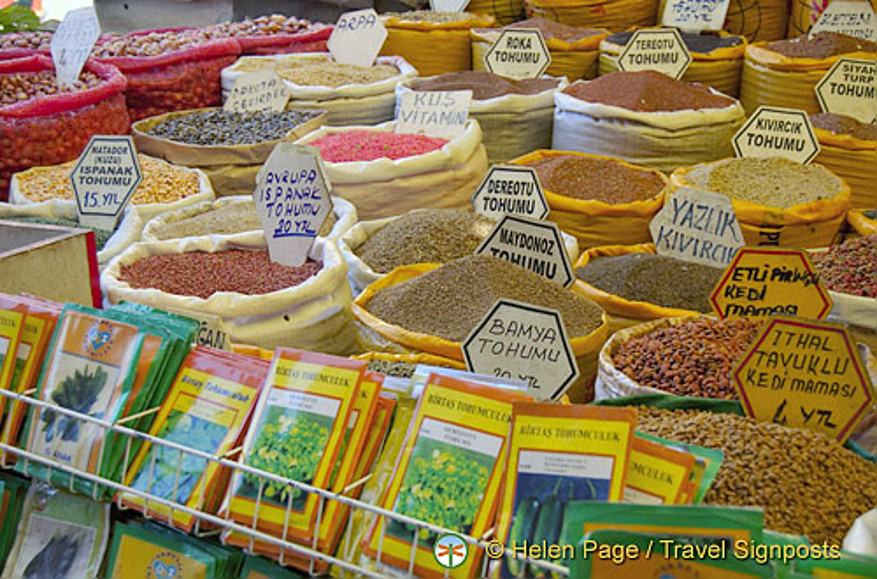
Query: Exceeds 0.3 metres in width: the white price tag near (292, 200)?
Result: No
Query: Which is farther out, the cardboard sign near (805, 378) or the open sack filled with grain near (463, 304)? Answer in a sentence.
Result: For the cardboard sign near (805, 378) versus the open sack filled with grain near (463, 304), the deeper object is the open sack filled with grain.
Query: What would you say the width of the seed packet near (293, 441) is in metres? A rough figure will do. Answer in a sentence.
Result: The seed packet near (293, 441) is roughly 0.1 metres across.
